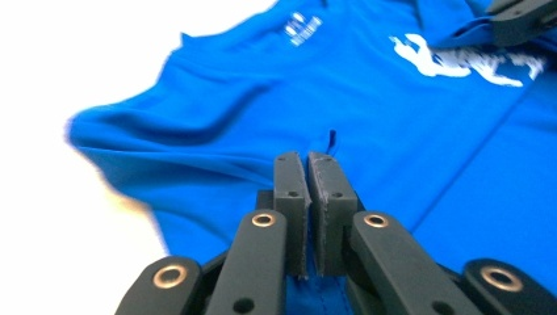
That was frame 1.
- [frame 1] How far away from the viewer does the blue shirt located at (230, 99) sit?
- Approx. 155 mm
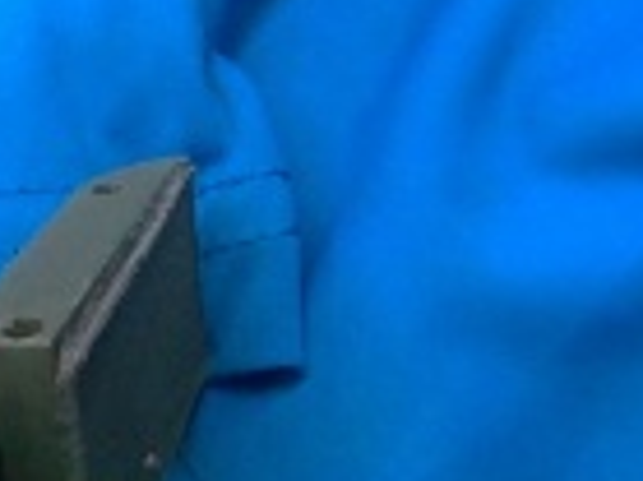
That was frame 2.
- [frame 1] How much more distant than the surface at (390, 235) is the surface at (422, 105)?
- Approx. 102 mm
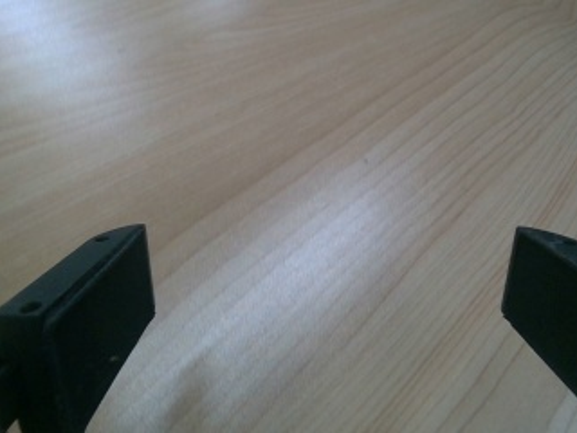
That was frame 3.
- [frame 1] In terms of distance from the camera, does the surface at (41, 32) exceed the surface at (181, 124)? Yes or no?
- Yes
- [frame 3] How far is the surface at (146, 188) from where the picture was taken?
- Approx. 170 mm
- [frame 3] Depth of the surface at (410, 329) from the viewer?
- Approx. 144 mm
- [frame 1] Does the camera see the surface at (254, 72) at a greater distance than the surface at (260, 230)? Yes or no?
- Yes
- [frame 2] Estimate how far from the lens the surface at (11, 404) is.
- Approx. 67 mm
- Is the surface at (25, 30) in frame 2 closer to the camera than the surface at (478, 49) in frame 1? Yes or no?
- Yes
